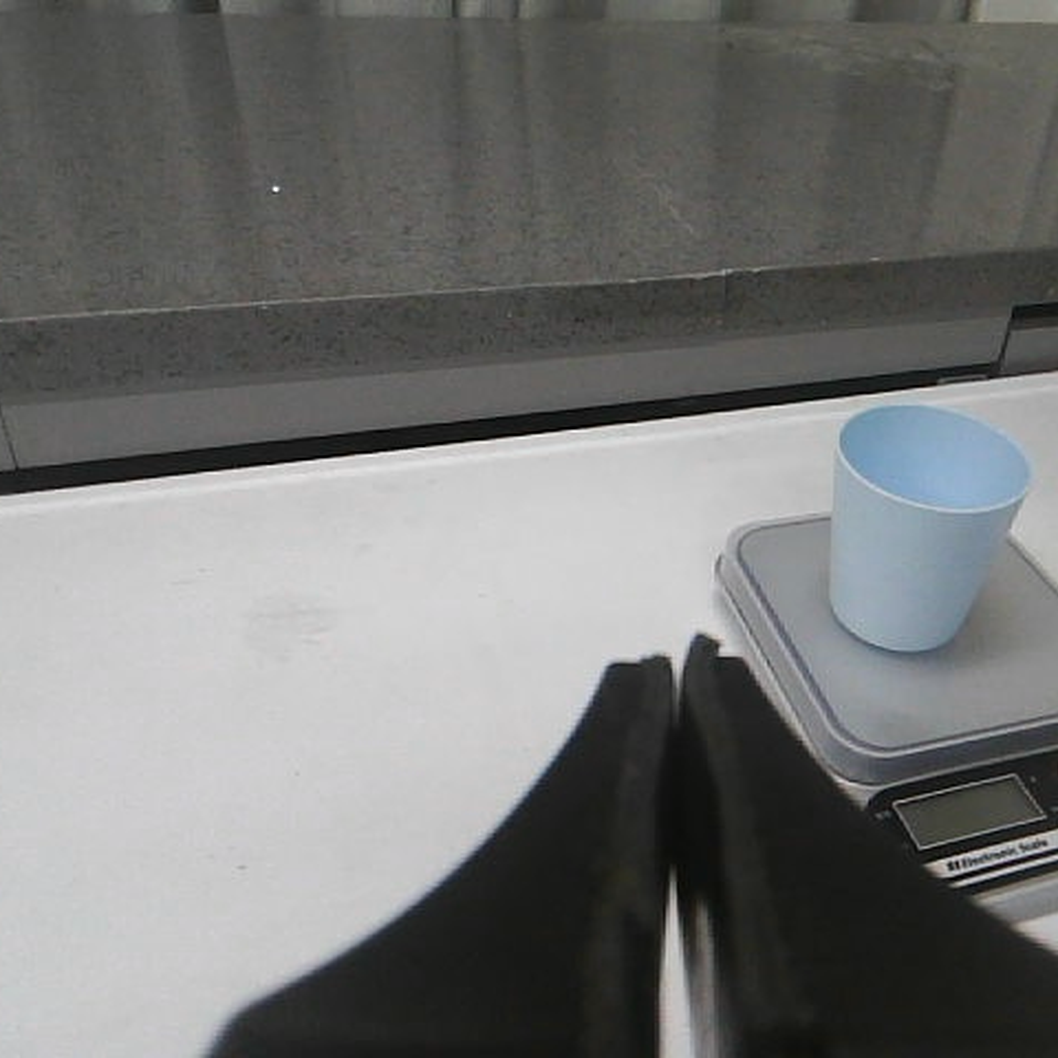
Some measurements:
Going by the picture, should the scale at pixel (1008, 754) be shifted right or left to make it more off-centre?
right
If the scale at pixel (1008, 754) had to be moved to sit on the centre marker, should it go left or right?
left
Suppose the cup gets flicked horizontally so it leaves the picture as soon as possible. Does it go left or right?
right
